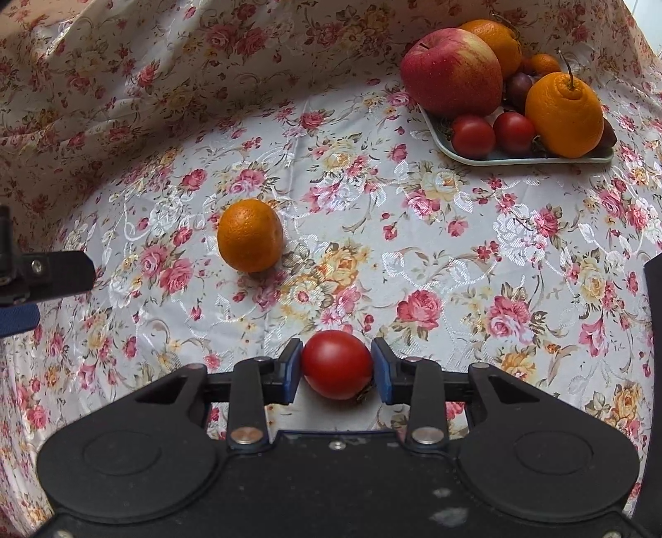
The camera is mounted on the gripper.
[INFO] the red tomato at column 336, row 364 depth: 0.12 m.
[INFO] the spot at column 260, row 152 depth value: 0.23 m.
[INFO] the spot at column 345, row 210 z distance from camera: 0.20 m.
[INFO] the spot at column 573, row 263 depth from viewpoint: 0.16 m.
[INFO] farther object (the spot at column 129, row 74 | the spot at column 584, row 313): The spot at column 129, row 74.
